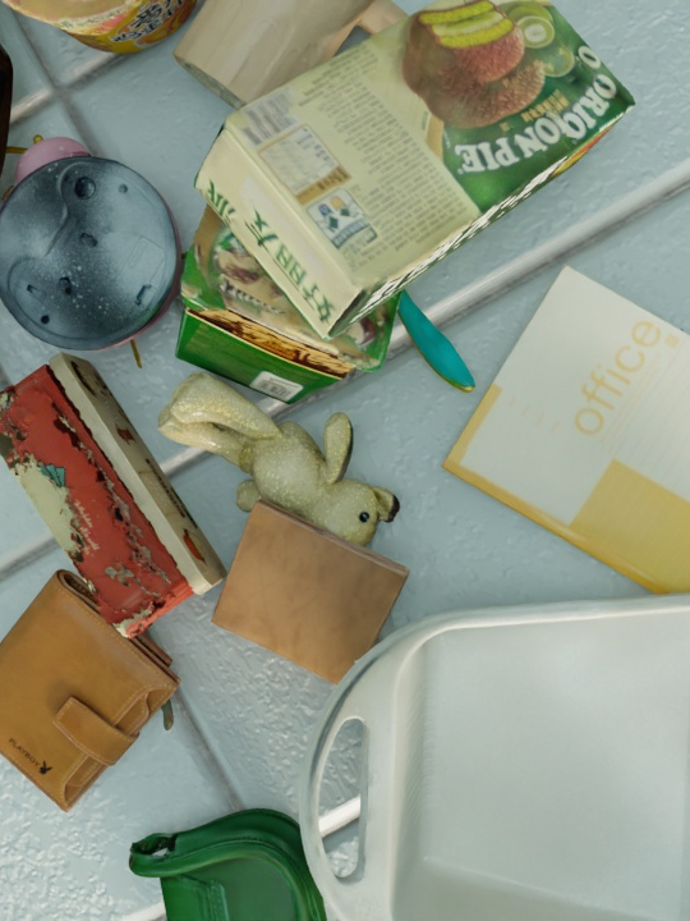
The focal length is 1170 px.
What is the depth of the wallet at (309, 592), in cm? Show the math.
Endpoints: (233, 560), (381, 632)
Real size ≈ 10.0 cm
Apparent size = sqrt((381 - 233)^2 + (632 - 560)^2) = 165 px
Depth = focal length * real size / apparent size = 1170 * 10.0 / 165 = 70.9 cm
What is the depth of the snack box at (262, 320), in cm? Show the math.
Endpoints: (183, 269), (382, 365)
Real size ≈ 12.7 cm
Apparent size = sqrt((382 - 183)^2 + (365 - 269)^2) = 221 px
Depth = focal length * real size / apparent size = 1170 * 12.7 / 221 = 67.2 cm
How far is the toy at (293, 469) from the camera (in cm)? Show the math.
Endpoints: (158, 427), (399, 501)
Real size ≈ 15.2 cm
Apparent size = sqrt((399 - 158)^2 + (501 - 427)^2) = 252 px
Depth = focal length * real size / apparent size = 1170 * 15.2 / 252 = 70.6 cm
